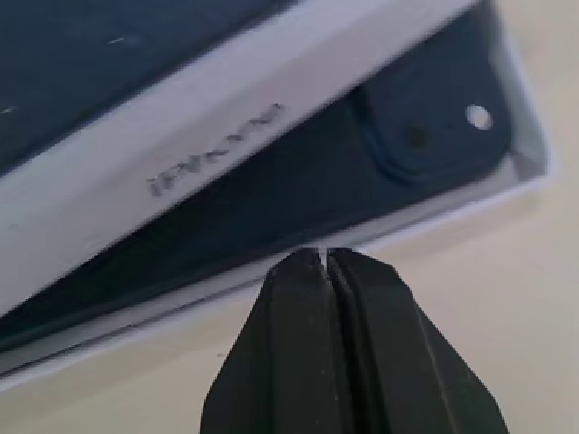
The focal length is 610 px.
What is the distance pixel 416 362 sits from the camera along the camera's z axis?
0.067m

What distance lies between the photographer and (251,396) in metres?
0.065

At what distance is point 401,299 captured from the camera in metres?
0.077

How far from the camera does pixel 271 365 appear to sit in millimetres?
66

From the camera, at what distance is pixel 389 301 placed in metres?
0.076

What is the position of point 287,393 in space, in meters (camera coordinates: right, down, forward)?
(0.000, 0.018, 0.062)

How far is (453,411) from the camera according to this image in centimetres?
6.4

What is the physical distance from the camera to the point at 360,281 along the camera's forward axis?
0.260ft

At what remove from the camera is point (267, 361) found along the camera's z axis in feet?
0.220

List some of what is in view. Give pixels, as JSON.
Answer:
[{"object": "white box", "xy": [521, 151]}]

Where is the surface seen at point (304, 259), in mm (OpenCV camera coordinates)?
(2, 6, 87)
